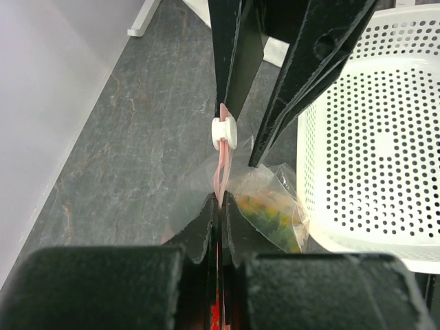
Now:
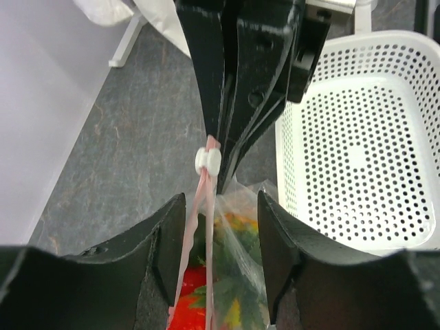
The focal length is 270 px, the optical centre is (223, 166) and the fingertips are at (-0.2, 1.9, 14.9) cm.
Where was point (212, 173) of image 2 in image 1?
[232, 146]
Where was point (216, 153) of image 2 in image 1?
[233, 122]
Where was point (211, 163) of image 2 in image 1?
[231, 133]
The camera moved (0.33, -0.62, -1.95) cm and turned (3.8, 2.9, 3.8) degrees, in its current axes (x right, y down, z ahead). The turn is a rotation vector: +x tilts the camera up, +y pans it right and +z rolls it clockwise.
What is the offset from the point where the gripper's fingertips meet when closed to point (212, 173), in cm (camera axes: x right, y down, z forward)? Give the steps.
In image 1: (232, 146)
Lens distortion: small
Without the rotation = (232, 146) rotated by (-3.8, -2.9, -3.8) degrees = (218, 164)
Disparity in y = 164 - 173 = -9 px, too small to triangulate
Depth ≈ 15.7 cm
Right of the camera = (x - centre x) × depth / focal length = (212 - 223) × 15.7 / 270 = -0.6 cm
Down from the camera = (y - centre y) × depth / focal length = (173 - 166) × 15.7 / 270 = 0.4 cm
Offset = (right, down, depth) - fingertips = (-0.6, 0.4, 15.7) - (-0.2, 1.9, 14.9) = (-0.4, -1.5, 0.8) cm
If I closed now, would that point be between the fingertips? no
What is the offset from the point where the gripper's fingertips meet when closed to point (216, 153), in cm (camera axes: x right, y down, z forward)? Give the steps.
In image 1: (233, 122)
Lens distortion: small
Without the rotation = (233, 122) rotated by (-3.8, -2.9, -3.8) degrees = (217, 140)
Disparity in y = 140 - 153 = -13 px
Pixels from centre = 140 - 166 = -26 px
Depth = (focal length × move down - pixels from centre × move ahead) / disparity = (270 × (-0.62) - (-26) × (-1.95)) / (-13) = (-167.4 - 50.7) / (-13) = -218.1 / (-13) = 16.8 cm
Right of the camera = (x - centre x) × depth / focal length = (216 - 223) × 16.8 / 270 = -0.4 cm
Down from the camera = (y - centre y) × depth / focal length = (153 - 166) × 16.8 / 270 = -0.8 cm
Offset = (right, down, depth) - fingertips = (-0.4, -0.8, 16.8) - (-0.2, 1.9, 14.9) = (-0.2, -2.7, 1.9) cm
If I closed now, would that point be between the fingertips? no
